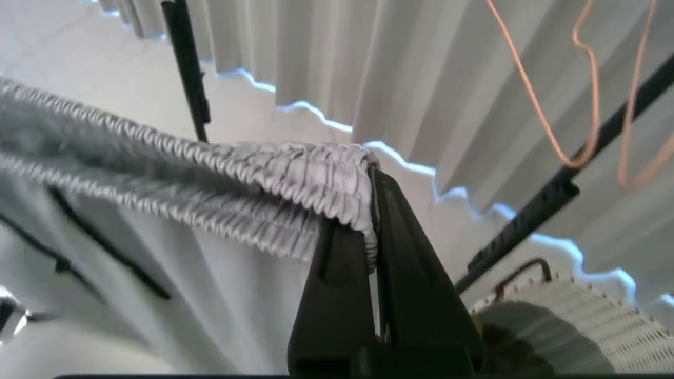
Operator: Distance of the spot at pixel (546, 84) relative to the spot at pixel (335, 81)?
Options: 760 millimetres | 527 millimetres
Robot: 760 millimetres
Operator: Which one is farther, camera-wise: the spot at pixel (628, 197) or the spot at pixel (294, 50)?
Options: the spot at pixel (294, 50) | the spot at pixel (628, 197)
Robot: the spot at pixel (294, 50)
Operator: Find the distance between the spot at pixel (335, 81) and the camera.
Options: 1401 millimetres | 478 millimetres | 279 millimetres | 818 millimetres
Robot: 1401 millimetres
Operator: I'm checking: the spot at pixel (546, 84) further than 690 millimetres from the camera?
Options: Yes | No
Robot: Yes
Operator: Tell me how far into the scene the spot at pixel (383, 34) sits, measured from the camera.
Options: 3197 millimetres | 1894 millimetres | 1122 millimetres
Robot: 1122 millimetres
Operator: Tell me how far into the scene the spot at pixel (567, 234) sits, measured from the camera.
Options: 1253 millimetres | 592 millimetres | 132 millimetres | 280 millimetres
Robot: 1253 millimetres
